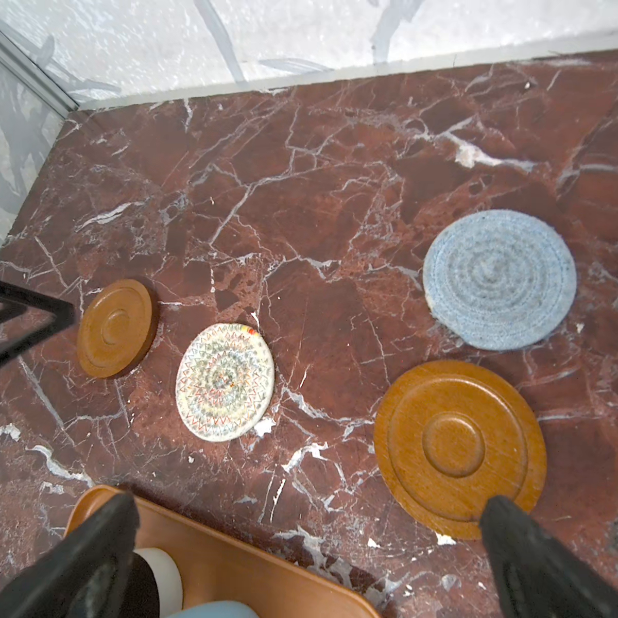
Robot, how far forward along the gripper's pointing direction is the brown coaster at pixel 459,439 from your fingertips? 4.7 inches
How far forward must the end effector still travel before its fingertips come level with the grey-blue coaster at pixel 500,277? 7.4 inches
